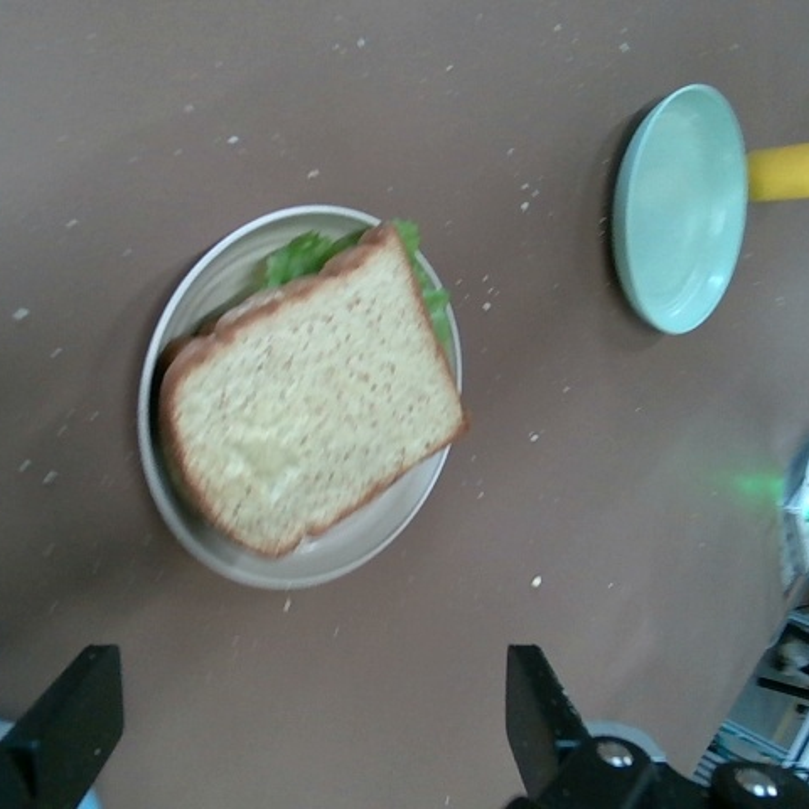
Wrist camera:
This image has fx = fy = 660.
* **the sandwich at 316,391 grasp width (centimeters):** 11.2
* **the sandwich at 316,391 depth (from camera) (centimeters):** 28.9
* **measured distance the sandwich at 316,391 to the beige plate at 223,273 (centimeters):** 7.3
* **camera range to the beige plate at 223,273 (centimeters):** 30.5
